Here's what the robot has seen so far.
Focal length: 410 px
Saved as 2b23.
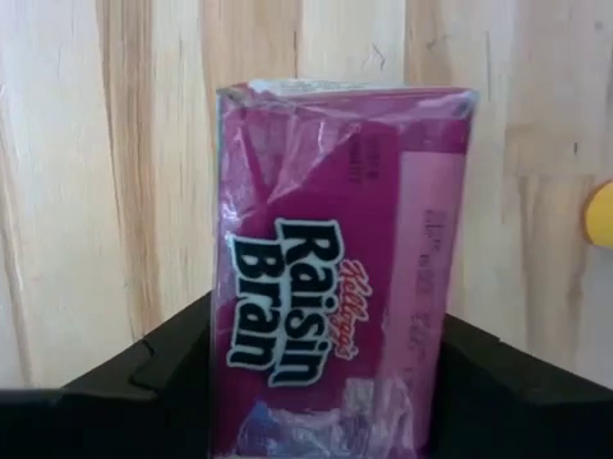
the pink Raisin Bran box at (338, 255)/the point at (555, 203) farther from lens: The point at (555, 203)
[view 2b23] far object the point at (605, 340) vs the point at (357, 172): The point at (605, 340)
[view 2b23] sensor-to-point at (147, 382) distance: 5.8 centimeters
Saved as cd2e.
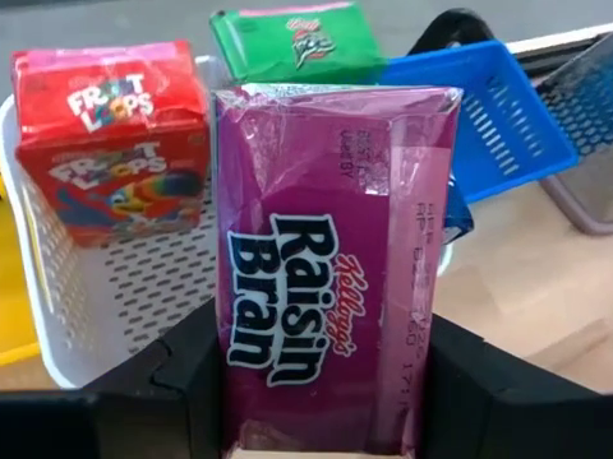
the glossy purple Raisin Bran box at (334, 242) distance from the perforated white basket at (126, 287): 20.8 centimeters
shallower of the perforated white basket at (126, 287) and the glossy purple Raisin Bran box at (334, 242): The glossy purple Raisin Bran box
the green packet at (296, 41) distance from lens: 17.9 centimeters
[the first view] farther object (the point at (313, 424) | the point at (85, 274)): The point at (85, 274)
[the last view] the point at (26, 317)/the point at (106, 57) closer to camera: The point at (106, 57)
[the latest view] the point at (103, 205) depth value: 19.2 centimeters
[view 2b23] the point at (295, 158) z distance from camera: 6.6 centimeters
